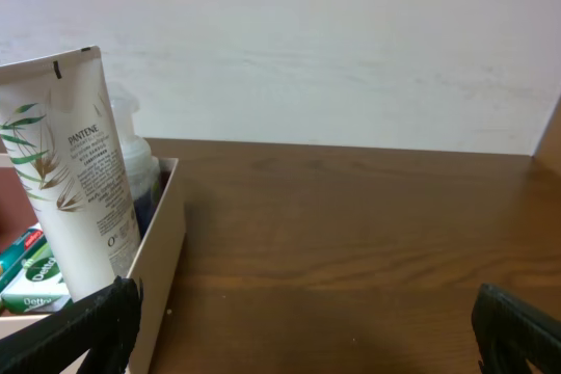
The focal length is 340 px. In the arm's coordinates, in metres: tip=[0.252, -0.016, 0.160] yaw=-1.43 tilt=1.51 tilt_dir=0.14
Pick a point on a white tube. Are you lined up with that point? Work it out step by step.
White tube: pixel (44, 94)
Spot straight below the gripper: below the image
Offset right in the image ≈ -0.127 m
Offset up in the image ≈ 0.093 m
Image right, in the arm's axes = (cos(yaw), sin(yaw)) = (cos(-1.43), sin(-1.43)) = (0.140, -0.990)
Image up, in the arm's axes = (-sin(yaw), cos(yaw)) = (0.990, 0.140)
Move = offset right × image right + offset up × image up = -0.127 × (0.140, -0.990) + 0.093 × (0.990, 0.140) = (0.074, 0.139) m
Target = tip + move = (0.252, -0.016) + (0.074, 0.139) = (0.326, 0.123) m
Distance to move = √(0.074² + 0.139²) = 0.157 m
Lined up (within 0.02 m)? 0.157 ≥ 0.02, so no
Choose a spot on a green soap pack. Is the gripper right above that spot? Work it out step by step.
Green soap pack: pixel (34, 294)
Spot straight below the gripper: below the image
Offset right in the image ≈ -0.205 m
Offset up in the image ≈ 0.120 m
Image right, in the arm's axes = (cos(yaw), sin(yaw)) = (cos(-1.43), sin(-1.43)) = (0.140, -0.990)
Image up, in the arm's axes = (-sin(yaw), cos(yaw)) = (0.990, 0.140)
Move = offset right × image right + offset up × image up = -0.205 × (0.140, -0.990) + 0.120 × (0.990, 0.140) = (0.090, 0.220) m
Target = tip + move = (0.252, -0.016) + (0.090, 0.220) = (0.342, 0.204) m
Distance to move = √(0.090² + 0.220²) = 0.238 m
Lined up (within 0.02 m)? 0.238 ≥ 0.02, so no
